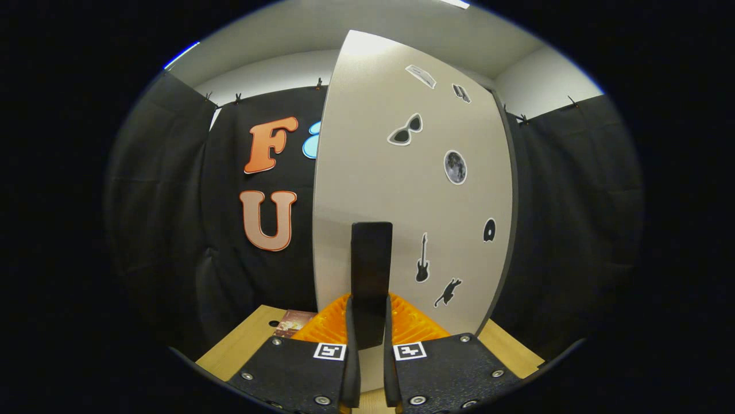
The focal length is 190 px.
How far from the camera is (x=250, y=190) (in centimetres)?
71.2

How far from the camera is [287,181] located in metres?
0.742

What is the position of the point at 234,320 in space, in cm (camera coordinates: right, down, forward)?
(-60.1, 55.4, 51.3)

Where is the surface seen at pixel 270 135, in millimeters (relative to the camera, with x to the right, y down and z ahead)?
(-458, -399, 705)

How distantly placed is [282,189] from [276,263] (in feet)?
1.273

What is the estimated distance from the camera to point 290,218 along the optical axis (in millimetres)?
750

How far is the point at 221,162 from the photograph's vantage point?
662 mm

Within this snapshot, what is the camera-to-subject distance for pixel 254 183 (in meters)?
0.713

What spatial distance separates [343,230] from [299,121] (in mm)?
833

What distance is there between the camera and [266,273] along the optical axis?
2.458 ft

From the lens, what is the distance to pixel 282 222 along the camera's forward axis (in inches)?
29.24

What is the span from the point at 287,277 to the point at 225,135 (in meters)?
0.879

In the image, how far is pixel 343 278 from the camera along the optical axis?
0.130m

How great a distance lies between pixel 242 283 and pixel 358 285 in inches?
35.11

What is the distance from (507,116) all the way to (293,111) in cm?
132.8

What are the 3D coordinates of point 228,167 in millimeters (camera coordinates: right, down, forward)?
(-679, -243, 675)

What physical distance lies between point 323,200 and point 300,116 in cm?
84.0

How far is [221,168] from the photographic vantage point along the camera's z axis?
66.5 cm
